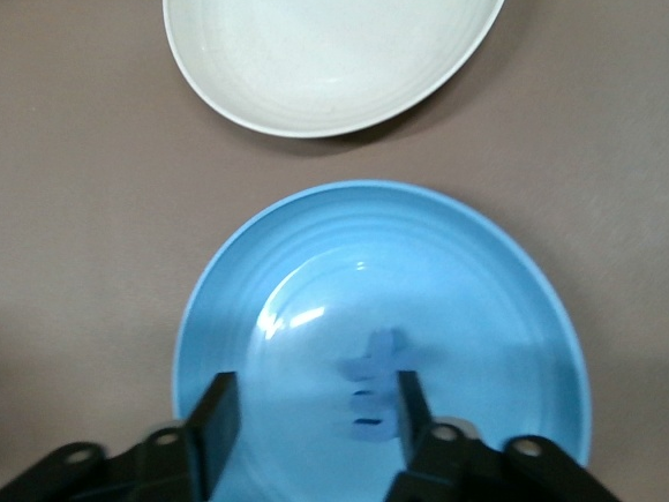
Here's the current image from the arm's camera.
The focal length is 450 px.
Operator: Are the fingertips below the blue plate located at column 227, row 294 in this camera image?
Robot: Yes.
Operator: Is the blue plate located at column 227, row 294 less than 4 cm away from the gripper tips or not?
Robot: No.
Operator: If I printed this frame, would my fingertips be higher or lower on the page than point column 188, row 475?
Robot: The fingertips are higher in the frame.
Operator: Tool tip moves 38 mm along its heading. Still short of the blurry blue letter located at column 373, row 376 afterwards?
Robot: Yes.
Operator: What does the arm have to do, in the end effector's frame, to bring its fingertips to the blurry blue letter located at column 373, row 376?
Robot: You'd move 2.5 cm to the right, 2.4 cm down and 6.1 cm forward.
